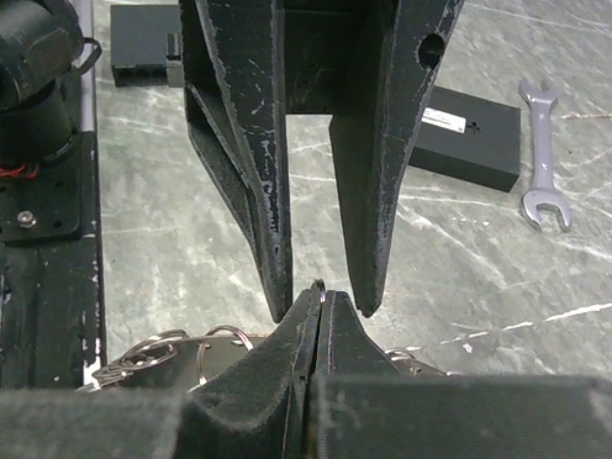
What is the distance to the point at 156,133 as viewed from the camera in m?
0.50

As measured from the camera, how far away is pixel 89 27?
57.7 cm

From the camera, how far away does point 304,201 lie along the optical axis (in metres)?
0.47

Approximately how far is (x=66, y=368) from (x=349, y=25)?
305 millimetres

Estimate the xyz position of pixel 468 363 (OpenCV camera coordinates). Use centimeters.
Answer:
(12.2, 10.0, 39.1)

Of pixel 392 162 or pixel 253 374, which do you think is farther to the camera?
pixel 392 162

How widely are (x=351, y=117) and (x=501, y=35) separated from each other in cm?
58.8

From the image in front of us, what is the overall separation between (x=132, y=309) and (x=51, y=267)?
69mm

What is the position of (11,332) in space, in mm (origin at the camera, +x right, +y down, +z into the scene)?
(-196, 69, 371)

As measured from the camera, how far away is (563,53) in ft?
2.15

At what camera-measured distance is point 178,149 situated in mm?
490

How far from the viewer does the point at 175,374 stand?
0.35 m

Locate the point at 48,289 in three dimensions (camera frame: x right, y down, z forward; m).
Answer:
(-0.182, 0.043, 0.394)

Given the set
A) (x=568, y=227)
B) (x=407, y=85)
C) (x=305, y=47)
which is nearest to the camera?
(x=407, y=85)

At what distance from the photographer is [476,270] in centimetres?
44.3

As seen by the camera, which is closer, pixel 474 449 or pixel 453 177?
pixel 474 449

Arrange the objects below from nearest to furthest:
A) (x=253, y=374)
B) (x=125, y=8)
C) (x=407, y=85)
(x=253, y=374), (x=407, y=85), (x=125, y=8)

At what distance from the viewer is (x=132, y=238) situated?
0.43 m

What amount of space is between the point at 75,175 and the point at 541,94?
0.49 meters

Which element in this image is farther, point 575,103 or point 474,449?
point 575,103

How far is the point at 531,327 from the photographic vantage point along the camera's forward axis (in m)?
0.41

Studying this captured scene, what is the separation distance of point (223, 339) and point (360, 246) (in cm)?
22.7
